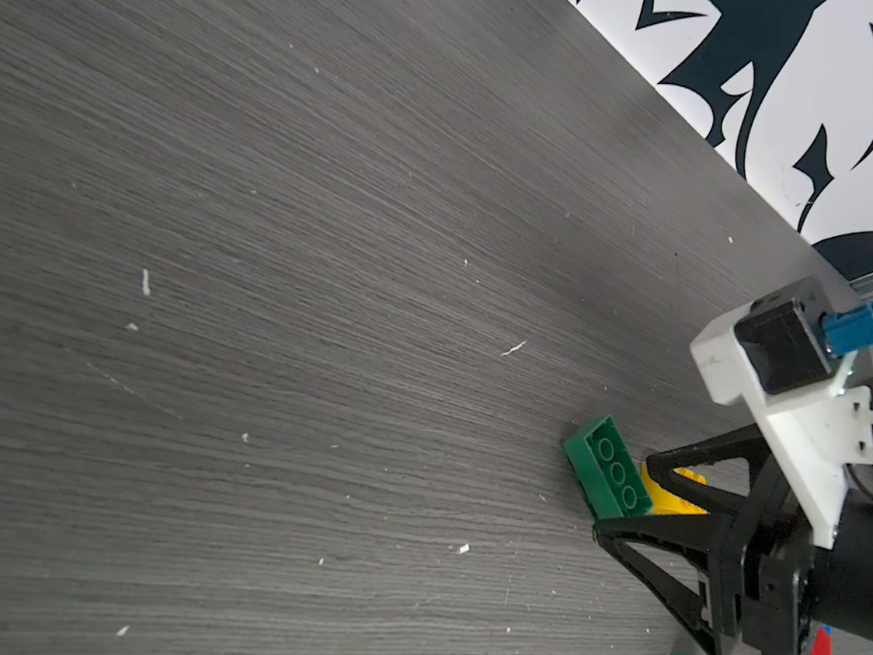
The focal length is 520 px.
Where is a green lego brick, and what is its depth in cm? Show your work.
Position in the image: (595, 450)
Opposite edges: (581, 485), (632, 461)
Apparent size = √((632 - 581)² + (485 - 461)²) = 56 px
True size ≈ 3.6 cm
Depth = focal length × true size / apparent size = 520 × 3.6 / 56 = 33.4 cm
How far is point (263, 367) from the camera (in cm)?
22.3
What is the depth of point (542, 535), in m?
0.30
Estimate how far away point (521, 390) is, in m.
0.32
